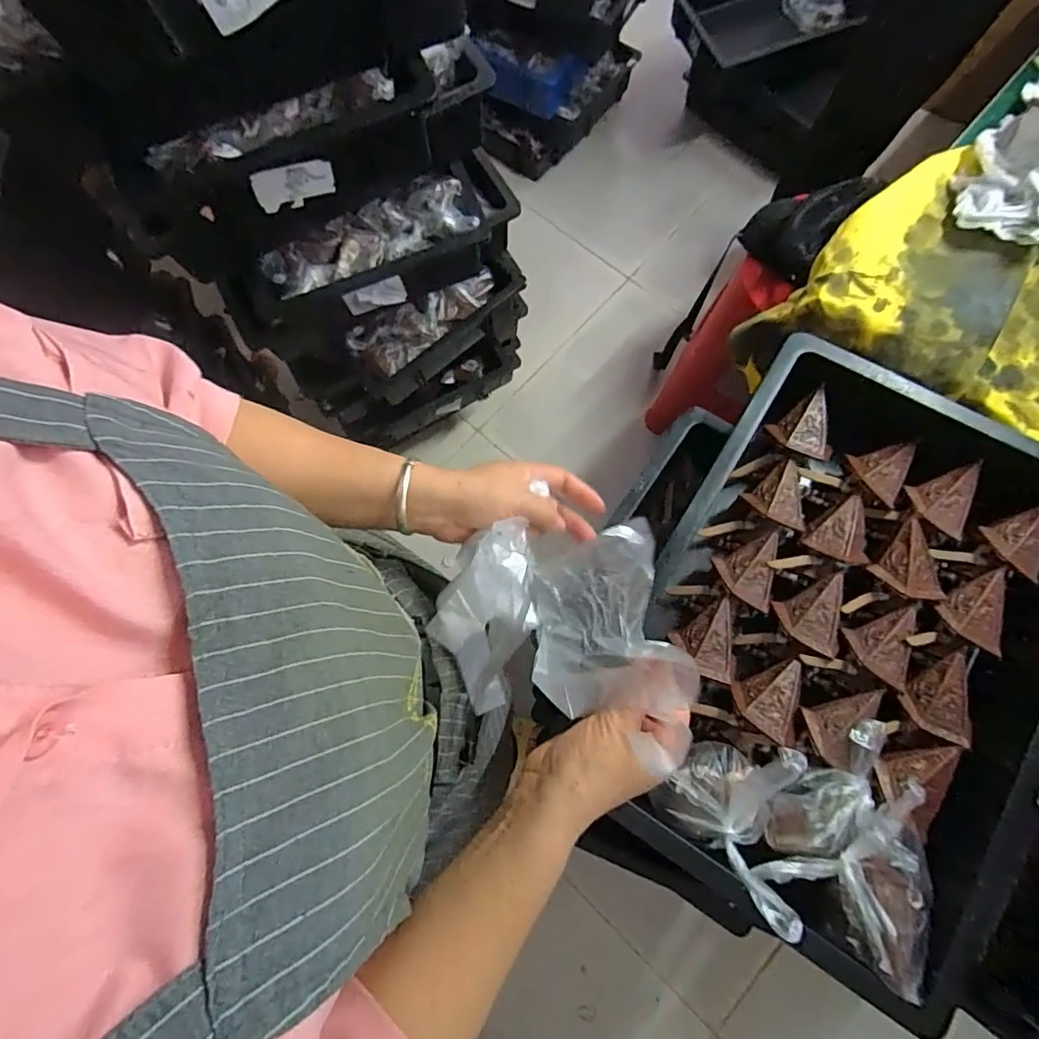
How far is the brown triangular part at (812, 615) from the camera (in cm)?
47.5
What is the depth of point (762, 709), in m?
0.453
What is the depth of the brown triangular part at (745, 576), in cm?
49.7
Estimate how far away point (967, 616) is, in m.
0.464
